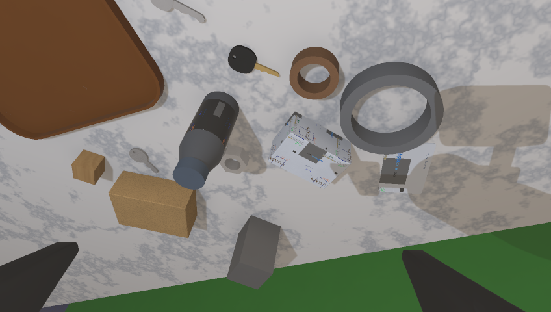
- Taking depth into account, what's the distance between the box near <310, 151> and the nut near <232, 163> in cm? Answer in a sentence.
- The distance separating the box near <310, 151> and the nut near <232, 163> is roughly 12.3 centimeters.
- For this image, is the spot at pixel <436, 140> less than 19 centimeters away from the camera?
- Nope.
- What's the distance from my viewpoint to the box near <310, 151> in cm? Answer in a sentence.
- The picture puts the box near <310, 151> at a depth of 36.9 centimeters.
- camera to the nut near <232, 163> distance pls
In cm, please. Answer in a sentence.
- The distance from the camera to the nut near <232, 163> is 44.8 centimeters.
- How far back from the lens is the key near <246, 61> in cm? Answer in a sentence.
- The depth of the key near <246, 61> is 34.6 centimeters.
